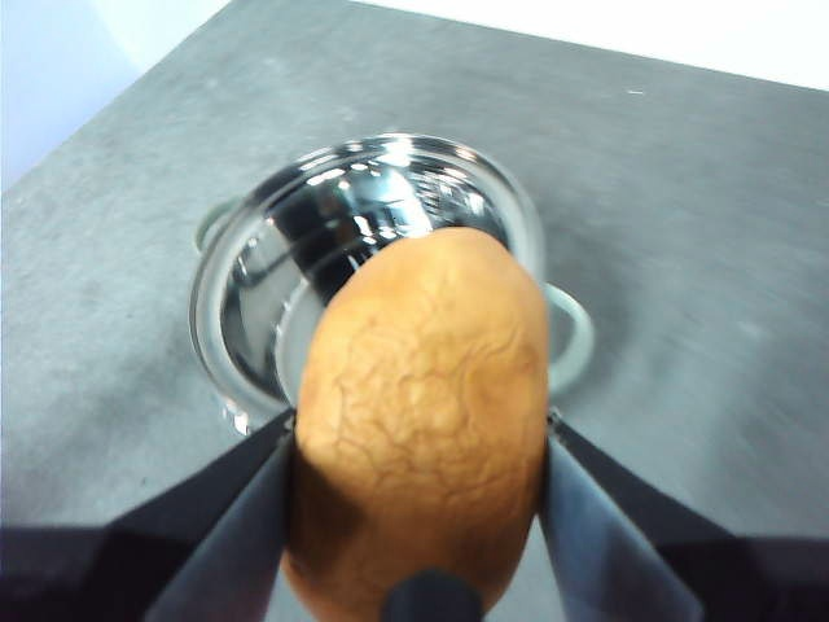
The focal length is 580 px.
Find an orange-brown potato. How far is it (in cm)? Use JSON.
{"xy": [421, 426], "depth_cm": 9.5}
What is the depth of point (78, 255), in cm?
64.8
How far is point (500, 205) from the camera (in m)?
0.382
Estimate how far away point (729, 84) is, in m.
0.569
